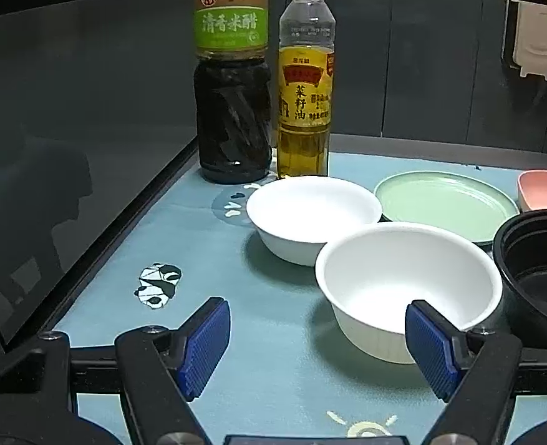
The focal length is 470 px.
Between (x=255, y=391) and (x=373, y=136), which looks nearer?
(x=255, y=391)

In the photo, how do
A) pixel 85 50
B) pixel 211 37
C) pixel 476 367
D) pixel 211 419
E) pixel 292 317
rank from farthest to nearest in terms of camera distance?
pixel 85 50, pixel 211 37, pixel 292 317, pixel 211 419, pixel 476 367

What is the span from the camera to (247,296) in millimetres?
337

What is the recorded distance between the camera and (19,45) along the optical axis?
0.369 metres

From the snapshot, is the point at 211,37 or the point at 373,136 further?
the point at 373,136

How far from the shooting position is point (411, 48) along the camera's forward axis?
5.299ft

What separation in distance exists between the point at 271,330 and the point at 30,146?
0.302 metres

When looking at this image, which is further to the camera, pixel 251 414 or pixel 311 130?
pixel 311 130

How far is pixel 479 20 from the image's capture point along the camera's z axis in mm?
1493

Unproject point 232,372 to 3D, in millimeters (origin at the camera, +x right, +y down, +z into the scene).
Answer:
(-26, 91, 274)

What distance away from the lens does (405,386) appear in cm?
25.8

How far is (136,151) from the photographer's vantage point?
658 mm

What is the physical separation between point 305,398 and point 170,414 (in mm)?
200

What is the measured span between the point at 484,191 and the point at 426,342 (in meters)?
0.394

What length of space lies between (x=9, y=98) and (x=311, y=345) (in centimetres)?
34.0

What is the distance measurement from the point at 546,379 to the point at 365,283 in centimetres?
23.8

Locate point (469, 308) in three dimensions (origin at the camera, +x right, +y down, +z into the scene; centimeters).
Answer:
(12.7, 5.7, 28.4)

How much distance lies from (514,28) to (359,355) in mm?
1607

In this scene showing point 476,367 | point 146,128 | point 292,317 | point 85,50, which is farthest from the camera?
point 146,128

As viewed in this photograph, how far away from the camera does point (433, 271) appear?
317 mm

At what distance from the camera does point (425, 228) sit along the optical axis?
32.0 centimetres

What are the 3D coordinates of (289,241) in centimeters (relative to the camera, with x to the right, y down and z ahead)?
(1.1, 1.3, 32.8)

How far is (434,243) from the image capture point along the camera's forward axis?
12.46 inches
